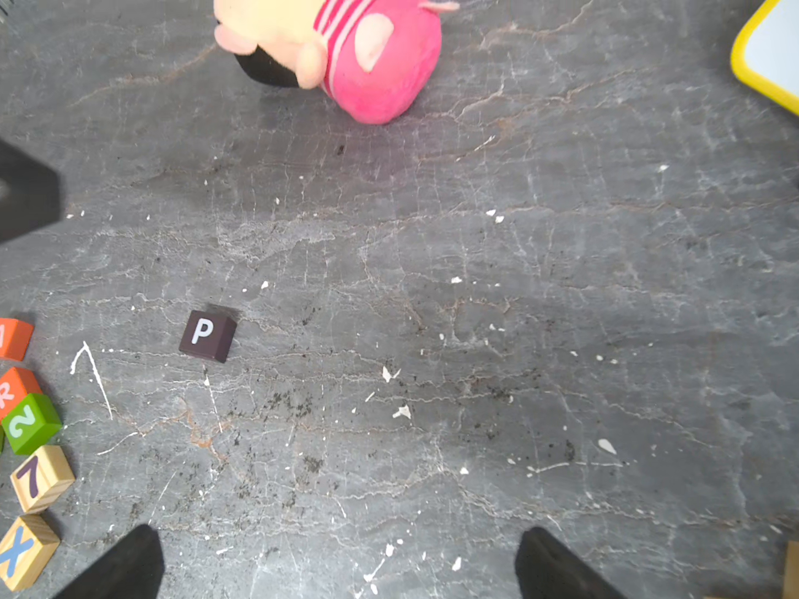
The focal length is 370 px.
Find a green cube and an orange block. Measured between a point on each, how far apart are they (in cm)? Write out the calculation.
Green cube: pixel (31, 423), depth ~ 26.4 cm
Orange block: pixel (6, 338), depth ~ 29.4 cm
Difference in the image plane ~ 7.2 cm
Depth difference = 29.4 - 26.4 = 3.0 cm
Straight-line distance = sqrt(difference in the image plane**2 + depth difference**2) = sqrt(7.2**2 + 3.0**2) = 7.8 cm
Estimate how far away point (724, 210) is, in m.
0.228
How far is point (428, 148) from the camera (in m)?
0.285
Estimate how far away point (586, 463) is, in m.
0.203
